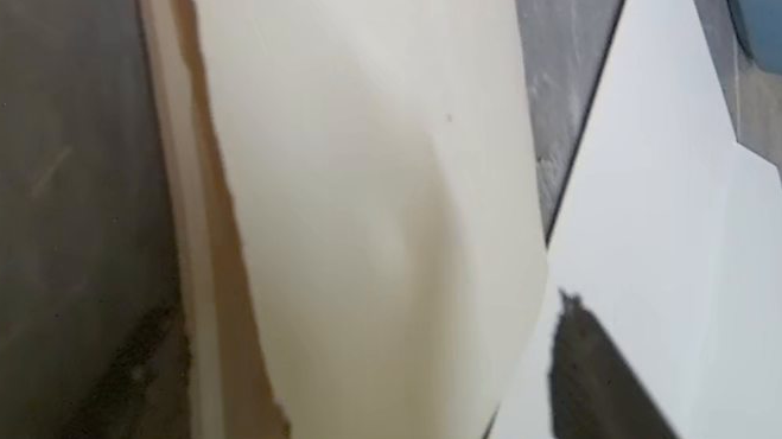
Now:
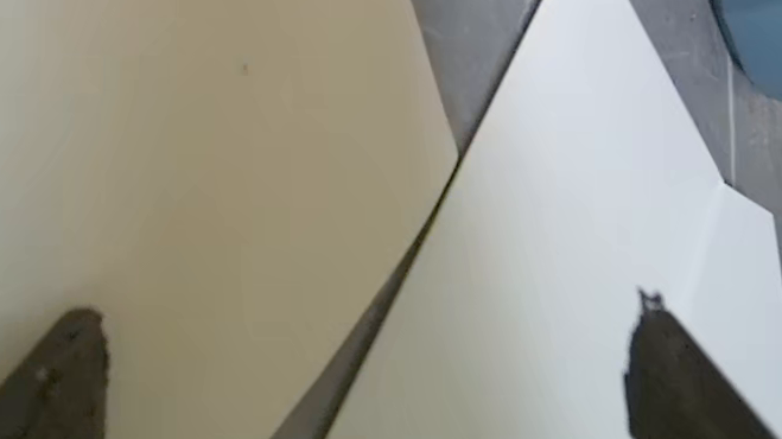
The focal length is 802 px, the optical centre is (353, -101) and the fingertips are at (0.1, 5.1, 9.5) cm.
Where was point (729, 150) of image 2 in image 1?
[737, 116]
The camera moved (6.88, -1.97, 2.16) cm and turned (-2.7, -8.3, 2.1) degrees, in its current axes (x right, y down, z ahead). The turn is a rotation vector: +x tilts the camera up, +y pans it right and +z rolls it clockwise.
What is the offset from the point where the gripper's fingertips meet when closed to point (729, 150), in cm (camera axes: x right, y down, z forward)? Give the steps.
In image 1: (737, 116)
Lens distortion: small
Without the rotation = (737, 116) rotated by (2.7, 8.3, -2.1) degrees = (894, 75)
Shift in x = 894 - 729 = 165 px
Pixels from centre = 894 - 353 = 541 px
Depth = (focal length * move right - pixels from centre * move ahead) / shift = (802 * 6.88 - 541 * 2.16) / 165 = (5517.76 - 1168.56) / 165 = 4349.2 / 165 = 26.4 cm
Right of the camera: about 12.4 cm
Down from the camera: about 7.7 cm
Offset = (right, down, depth) - fingertips = (12.4, 7.7, 26.4) - (0.1, 5.1, 9.5) = (12.3, 2.6, 16.9) cm
If I closed now, would that point be between the fingertips? no
